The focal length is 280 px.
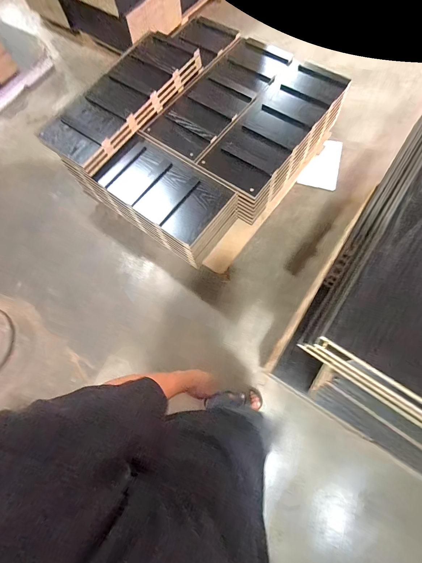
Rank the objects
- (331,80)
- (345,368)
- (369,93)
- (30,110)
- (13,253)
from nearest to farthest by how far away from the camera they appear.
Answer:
1. (345,368)
2. (331,80)
3. (13,253)
4. (369,93)
5. (30,110)

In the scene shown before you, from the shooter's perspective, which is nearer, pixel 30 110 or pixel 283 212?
pixel 283 212

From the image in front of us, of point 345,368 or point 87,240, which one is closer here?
point 345,368

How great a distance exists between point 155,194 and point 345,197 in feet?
3.365

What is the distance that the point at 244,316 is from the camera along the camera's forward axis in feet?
4.783

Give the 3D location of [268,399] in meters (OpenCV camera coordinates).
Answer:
(0.261, 0.534, 1.266)

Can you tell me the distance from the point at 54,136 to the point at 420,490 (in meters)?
2.302

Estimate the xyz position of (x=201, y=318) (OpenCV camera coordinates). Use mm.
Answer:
(-48, 186, 1388)

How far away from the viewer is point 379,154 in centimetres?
155.5

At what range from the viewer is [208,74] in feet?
5.218

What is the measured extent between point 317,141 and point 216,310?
1.086 metres

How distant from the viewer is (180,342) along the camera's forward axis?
1320mm

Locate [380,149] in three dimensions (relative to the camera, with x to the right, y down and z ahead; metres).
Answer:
(0.952, -0.743, 1.577)

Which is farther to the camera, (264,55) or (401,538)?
(264,55)

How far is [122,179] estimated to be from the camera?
53.50 inches

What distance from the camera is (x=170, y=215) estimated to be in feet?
4.151

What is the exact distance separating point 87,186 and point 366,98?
1.886 m

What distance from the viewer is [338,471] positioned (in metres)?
1.165

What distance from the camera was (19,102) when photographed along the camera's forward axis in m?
2.136

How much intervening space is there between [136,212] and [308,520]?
1.497m

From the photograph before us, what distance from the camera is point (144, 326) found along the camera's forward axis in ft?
4.270

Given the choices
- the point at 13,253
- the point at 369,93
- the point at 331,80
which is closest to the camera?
the point at 331,80

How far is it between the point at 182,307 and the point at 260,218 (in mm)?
626
